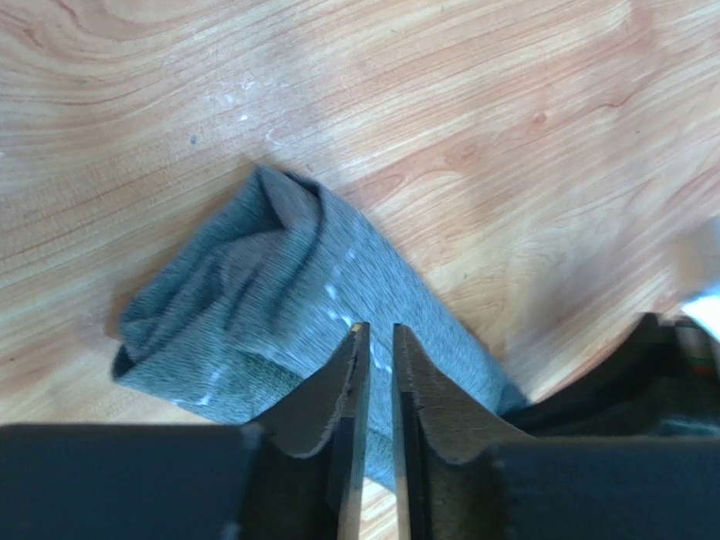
Guess how far the spot at column 322, row 136 is from the lens. I need it in cm.
19.3

Guess how far the spot at column 42, row 31 is from the lens. I need it in cm.
14.2

Guess how far the spot at column 622, row 370 is from the lens. I need it in cm.
24.3

Guess how far the spot at column 234, row 308 is from the lens. I need it in cm.
18.3

Guess how far the spot at column 531, row 335 is from the lens. I need it in cm.
30.9

Guess how far the spot at column 378, row 308 is from the lens. I need it in cm.
21.3

What's the depth of the spot at column 125, row 140 in this frame, in cm?
16.2

How distant is the spot at column 234, row 308 from the spot at column 531, row 335, in cm?
19.9

